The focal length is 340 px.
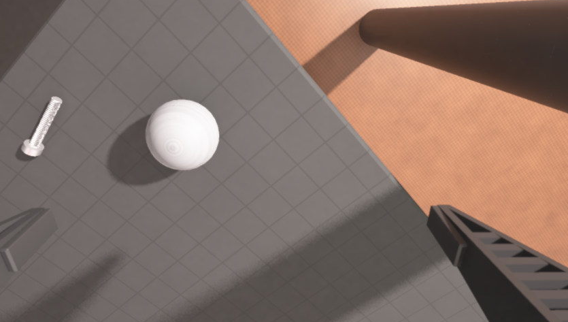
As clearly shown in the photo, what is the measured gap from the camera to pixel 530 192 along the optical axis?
3.528 ft

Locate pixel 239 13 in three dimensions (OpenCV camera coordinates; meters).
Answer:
(-0.026, -0.087, 0.200)

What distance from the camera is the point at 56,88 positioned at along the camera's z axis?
0.707ft

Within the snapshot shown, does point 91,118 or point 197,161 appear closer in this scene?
point 197,161

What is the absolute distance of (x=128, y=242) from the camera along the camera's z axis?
263mm

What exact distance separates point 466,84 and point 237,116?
909mm

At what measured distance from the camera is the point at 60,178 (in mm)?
240

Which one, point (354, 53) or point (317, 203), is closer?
point (317, 203)

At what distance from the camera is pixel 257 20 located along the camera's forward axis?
202 mm

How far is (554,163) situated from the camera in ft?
3.40

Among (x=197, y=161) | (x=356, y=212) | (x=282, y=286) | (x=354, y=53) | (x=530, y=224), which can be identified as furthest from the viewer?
(x=530, y=224)

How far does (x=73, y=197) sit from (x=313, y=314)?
0.21m

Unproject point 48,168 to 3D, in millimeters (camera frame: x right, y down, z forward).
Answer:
(-166, 5, 237)

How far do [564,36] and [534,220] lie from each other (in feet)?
3.63

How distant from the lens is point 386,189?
248 mm

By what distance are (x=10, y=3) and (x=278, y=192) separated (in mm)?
395

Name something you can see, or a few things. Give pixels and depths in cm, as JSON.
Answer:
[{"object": "bolt", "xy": [41, 129], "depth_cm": 21.7}, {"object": "ball", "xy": [181, 135], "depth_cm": 18.6}]

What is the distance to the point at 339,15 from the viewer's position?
0.86m
